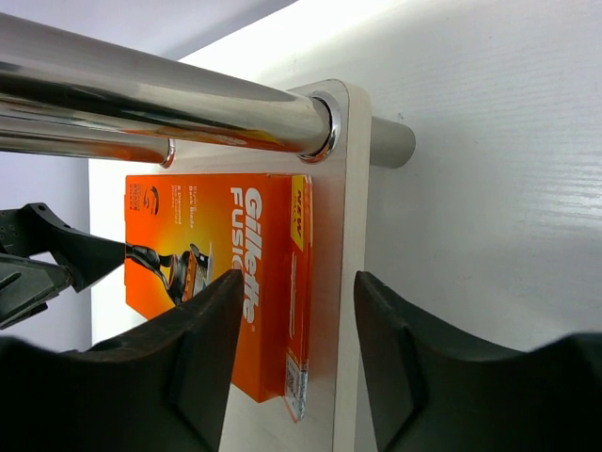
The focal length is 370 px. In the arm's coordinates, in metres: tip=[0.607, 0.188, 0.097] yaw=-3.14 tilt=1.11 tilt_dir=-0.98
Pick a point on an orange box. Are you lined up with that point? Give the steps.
Orange box: pixel (195, 226)
Going straight down, the gripper lands at: (300, 270)
Offset right in the picture: about -0.071 m
Offset up in the picture: about 0.016 m
Picture right, in the arm's axes = (cos(yaw), sin(yaw)) = (cos(-3.14), sin(-3.14)) = (-1.000, -0.002)
Picture up, in the arm's axes = (-sin(yaw), cos(yaw)) = (0.002, -1.000)
Move = offset right * picture right + offset up * picture up = -0.071 * (-1.000, -0.002) + 0.016 * (0.002, -1.000) = (0.071, -0.016) m
Goal = tip + move = (0.607, 0.188) + (0.071, -0.016) = (0.678, 0.172) m
Length of the move = sqrt(0.071^2 + (-0.016)^2) = 0.073 m
Lined up (within 0.02 m)? 0.073 >= 0.02, so no
